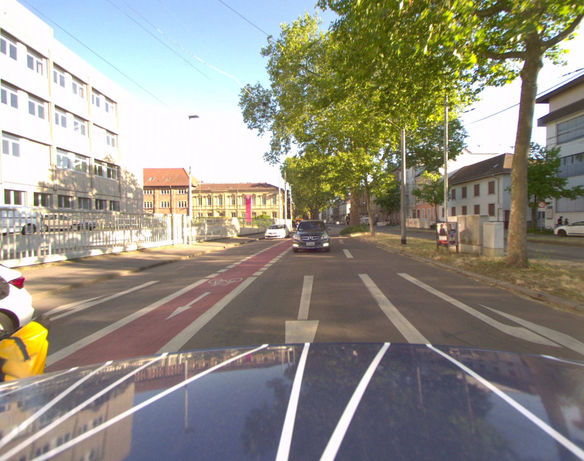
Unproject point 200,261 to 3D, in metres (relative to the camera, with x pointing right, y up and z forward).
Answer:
(-4.10, -1.40, 11.04)

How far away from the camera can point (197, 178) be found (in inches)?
2901

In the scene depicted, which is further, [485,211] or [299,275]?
[485,211]

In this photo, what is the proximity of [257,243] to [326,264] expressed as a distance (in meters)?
11.3

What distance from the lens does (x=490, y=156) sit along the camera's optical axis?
4477 cm

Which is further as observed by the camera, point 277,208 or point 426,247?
point 277,208

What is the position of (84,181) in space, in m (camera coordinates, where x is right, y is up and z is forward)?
(-25.64, 6.19, 31.19)

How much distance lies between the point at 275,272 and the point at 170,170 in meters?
73.1

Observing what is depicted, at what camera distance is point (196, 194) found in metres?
65.1

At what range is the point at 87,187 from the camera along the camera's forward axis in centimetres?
3148

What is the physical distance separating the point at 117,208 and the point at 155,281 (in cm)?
3658

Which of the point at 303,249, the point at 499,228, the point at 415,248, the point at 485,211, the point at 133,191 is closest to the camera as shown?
the point at 499,228

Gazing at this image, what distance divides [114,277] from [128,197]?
1457 inches

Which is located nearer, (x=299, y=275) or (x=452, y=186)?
(x=299, y=275)

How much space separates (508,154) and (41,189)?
6180 centimetres

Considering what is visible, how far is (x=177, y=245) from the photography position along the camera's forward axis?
52.0ft

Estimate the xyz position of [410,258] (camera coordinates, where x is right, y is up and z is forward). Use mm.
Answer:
(4713, -1113, 9105)

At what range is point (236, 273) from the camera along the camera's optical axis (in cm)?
804

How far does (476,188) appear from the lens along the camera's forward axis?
3568cm

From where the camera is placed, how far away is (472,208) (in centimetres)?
3660

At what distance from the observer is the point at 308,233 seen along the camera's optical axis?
11814 millimetres

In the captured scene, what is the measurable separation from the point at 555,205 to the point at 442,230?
94.2ft

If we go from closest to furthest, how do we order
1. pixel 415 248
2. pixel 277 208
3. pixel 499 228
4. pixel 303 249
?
pixel 499 228 < pixel 303 249 < pixel 415 248 < pixel 277 208
